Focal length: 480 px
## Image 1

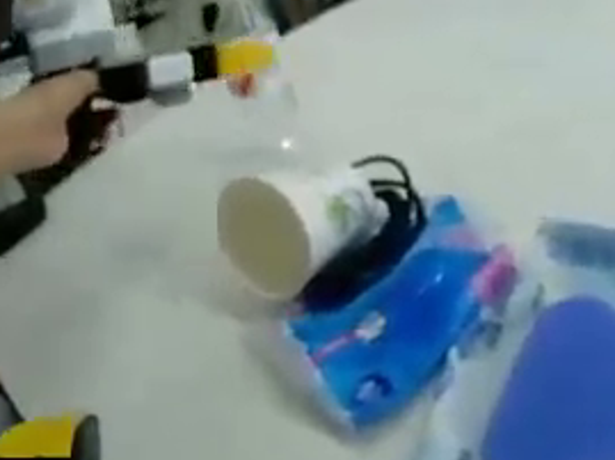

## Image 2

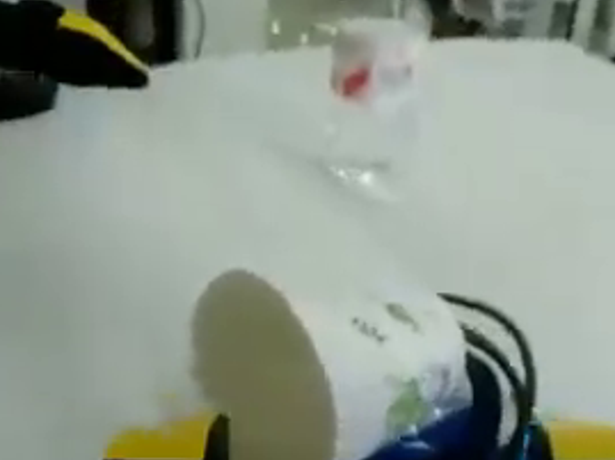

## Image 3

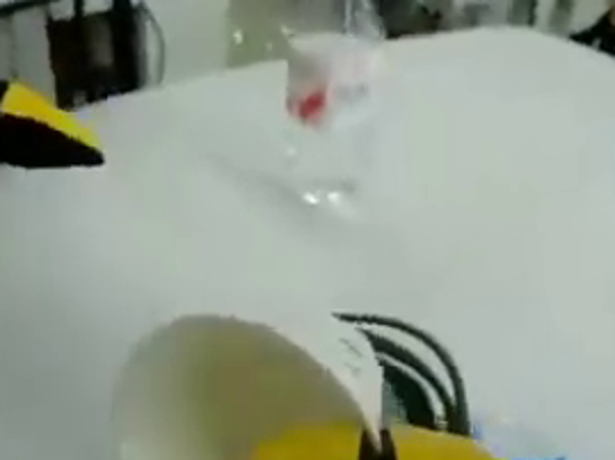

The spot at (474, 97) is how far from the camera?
around 54.1 cm

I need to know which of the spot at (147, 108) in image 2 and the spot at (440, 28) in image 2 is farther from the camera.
the spot at (440, 28) in image 2

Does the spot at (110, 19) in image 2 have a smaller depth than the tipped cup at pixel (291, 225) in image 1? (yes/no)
no

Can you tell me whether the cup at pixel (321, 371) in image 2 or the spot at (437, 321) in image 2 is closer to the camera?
the cup at pixel (321, 371) in image 2

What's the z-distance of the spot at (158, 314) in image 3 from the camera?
around 25.8 cm

